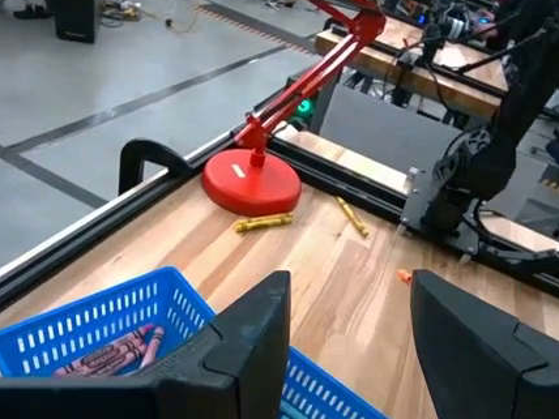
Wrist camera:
Of the point at x=122, y=18 and the point at x=370, y=98, the more distant from the viewpoint is the point at x=122, y=18.
Of the point at x=494, y=356 and the point at x=54, y=90, the more distant from the viewpoint is the point at x=54, y=90.
Of the point at x=182, y=75 and the point at x=76, y=183, the more distant from the viewpoint is the point at x=182, y=75.
The distance from the point at x=370, y=98 to the point at x=494, y=356 is 1.6 m.
The distance between the lens and the point at x=105, y=298 is 0.4 m.
The real-world distance between the point at x=122, y=18 and the point at x=76, y=183 is approximately 2.6 m.
